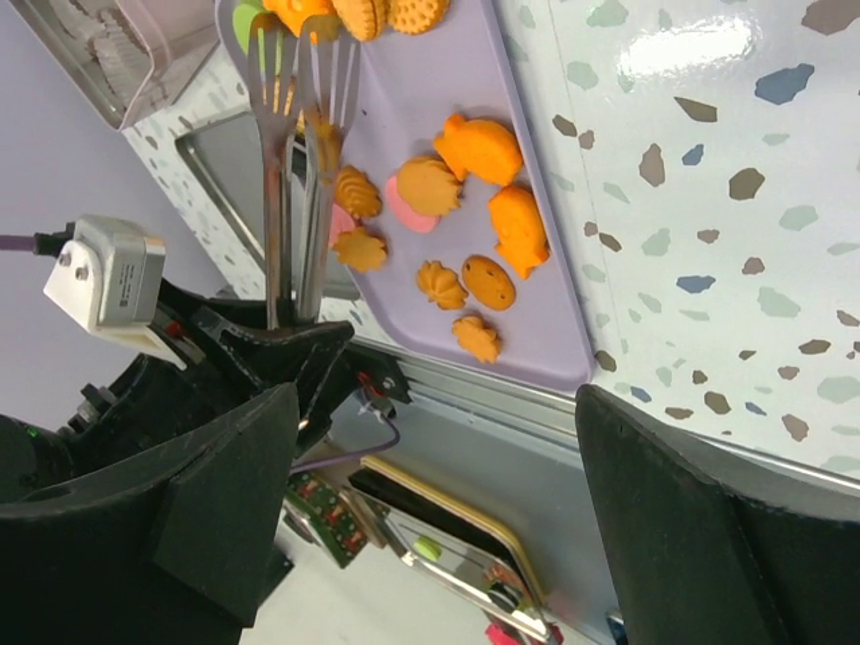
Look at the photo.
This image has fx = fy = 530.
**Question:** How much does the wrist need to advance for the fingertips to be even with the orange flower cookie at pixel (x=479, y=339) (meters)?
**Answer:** It's 0.169 m.

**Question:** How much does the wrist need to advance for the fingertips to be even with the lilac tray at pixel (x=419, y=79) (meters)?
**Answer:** It's 0.205 m.

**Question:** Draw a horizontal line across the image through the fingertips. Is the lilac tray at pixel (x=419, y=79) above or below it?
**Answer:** The lilac tray at pixel (x=419, y=79) appears above the fingertips in the image.

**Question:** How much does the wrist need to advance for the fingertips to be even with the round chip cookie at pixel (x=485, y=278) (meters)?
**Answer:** It's 0.171 m.

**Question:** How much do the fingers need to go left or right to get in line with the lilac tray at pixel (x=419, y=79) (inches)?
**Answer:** About 0.4 in to the left, I think.

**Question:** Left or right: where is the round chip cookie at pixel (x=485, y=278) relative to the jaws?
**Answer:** Going by the photo, right.

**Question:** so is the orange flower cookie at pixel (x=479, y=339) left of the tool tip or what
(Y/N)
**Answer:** N.

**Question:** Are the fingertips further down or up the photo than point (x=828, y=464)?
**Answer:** In the photo, the fingertips appear further up.

